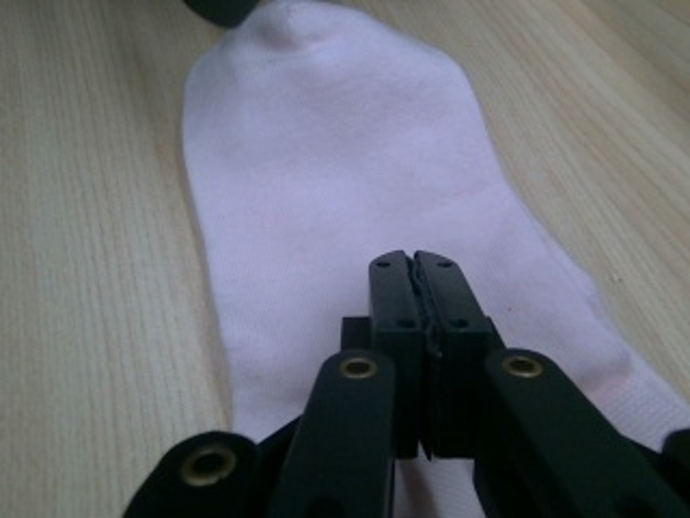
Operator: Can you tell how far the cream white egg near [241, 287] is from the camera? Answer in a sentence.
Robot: I don't see a cream white egg.
Operator: Can the camera see the sock right now? (Y/N)
Robot: Y
